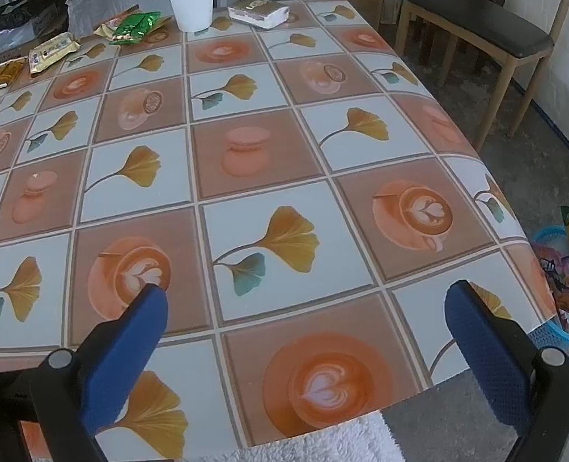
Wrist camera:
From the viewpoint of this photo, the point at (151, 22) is 40.9 centimetres away.
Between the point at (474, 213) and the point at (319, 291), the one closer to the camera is the point at (319, 291).
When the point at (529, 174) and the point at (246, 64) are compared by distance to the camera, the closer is the point at (246, 64).
